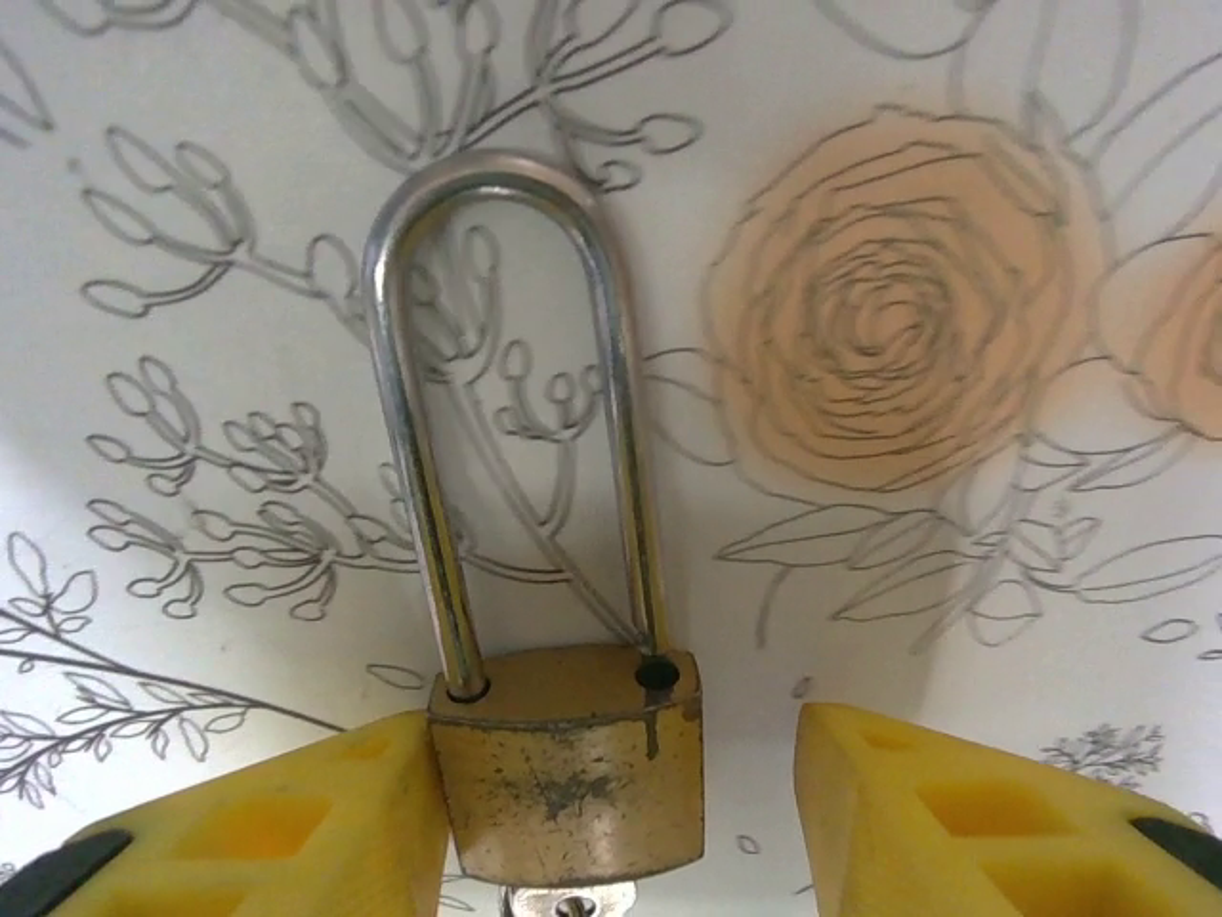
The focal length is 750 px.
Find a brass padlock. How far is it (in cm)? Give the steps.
Location: (569, 746)
Edges: (415, 536), (651, 500)
Size in pixels = sqrt((651 - 415)^2 + (536 - 500)^2) = 239 px
Actual size: about 2.5 cm
Distance from the camera = focal length * actual size / size in pixels = 750 * 2.5 / 239 = 7.8 cm
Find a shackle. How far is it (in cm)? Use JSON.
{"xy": [468, 176], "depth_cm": 6.5}
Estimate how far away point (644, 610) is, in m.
0.09
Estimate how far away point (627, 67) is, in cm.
6.3
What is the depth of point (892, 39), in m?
0.06
